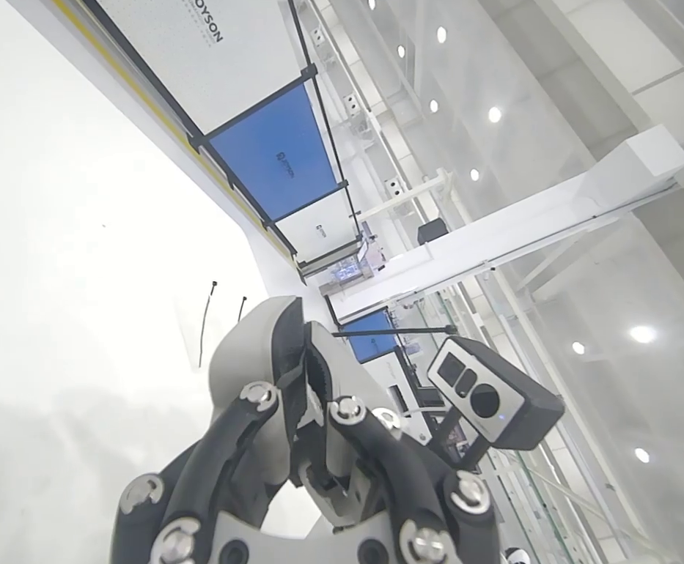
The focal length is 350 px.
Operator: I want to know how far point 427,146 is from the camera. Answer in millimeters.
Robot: 5478mm
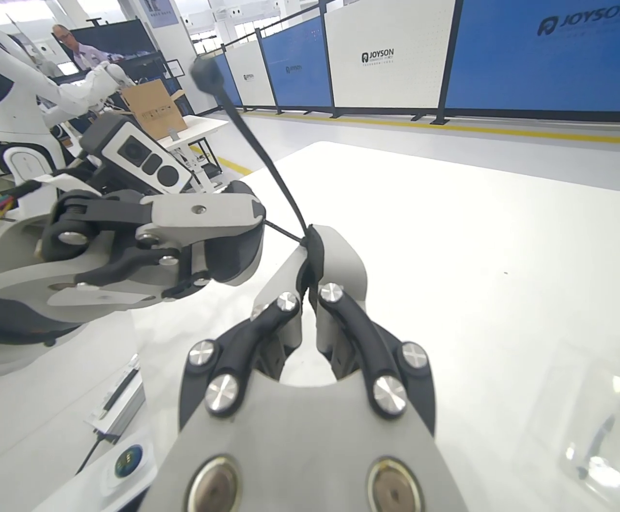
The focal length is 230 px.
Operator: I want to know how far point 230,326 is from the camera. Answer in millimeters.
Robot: 260mm
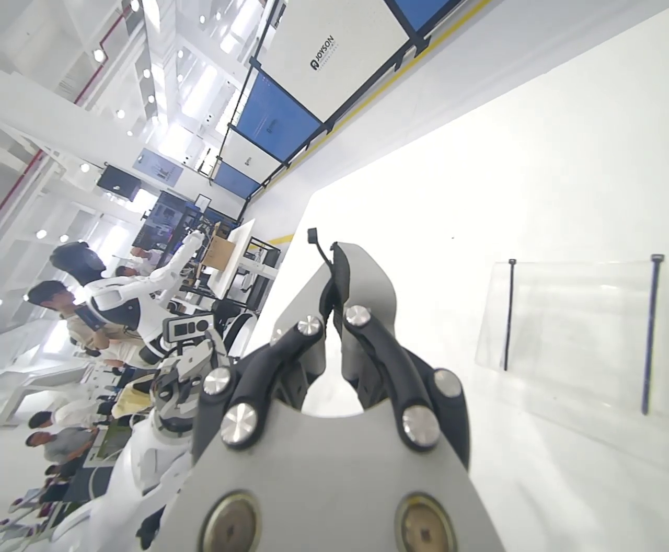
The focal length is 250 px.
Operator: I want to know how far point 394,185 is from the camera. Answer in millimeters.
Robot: 446mm
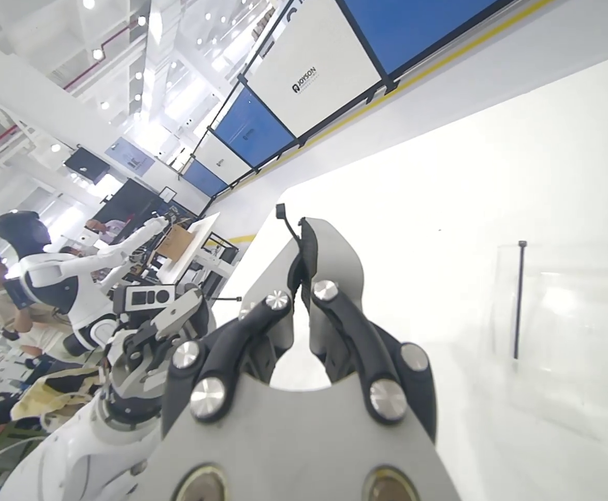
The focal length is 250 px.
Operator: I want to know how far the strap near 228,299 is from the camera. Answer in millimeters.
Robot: 610mm
